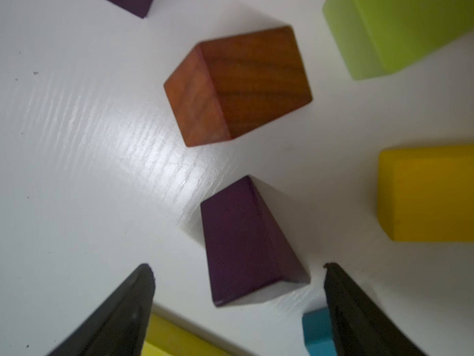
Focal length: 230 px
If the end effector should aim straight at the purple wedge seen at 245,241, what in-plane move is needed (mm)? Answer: Approximately 4mm to the right and 15mm up.
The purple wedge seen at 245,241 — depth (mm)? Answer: 93mm, roughly.
